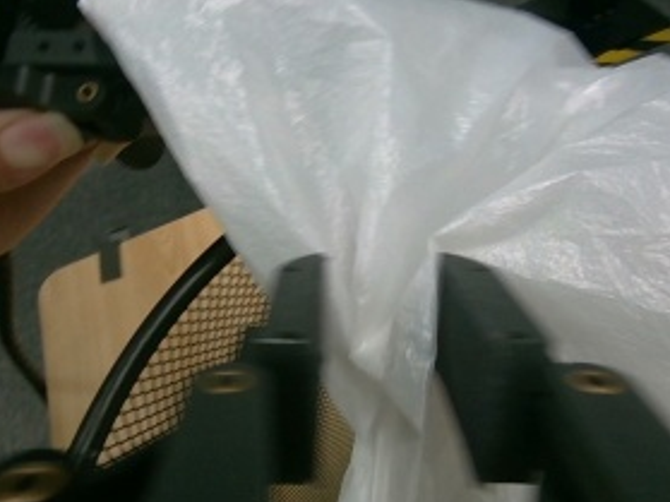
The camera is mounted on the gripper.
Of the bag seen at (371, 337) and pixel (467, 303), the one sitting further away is the bag seen at (371, 337).
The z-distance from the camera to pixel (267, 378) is 7.1cm.
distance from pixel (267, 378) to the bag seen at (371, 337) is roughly 4.5cm
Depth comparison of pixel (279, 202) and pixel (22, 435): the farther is pixel (22, 435).
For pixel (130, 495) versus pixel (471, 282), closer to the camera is pixel (130, 495).
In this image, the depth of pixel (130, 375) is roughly 12.5cm.
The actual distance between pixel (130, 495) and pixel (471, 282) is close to 6.2cm.
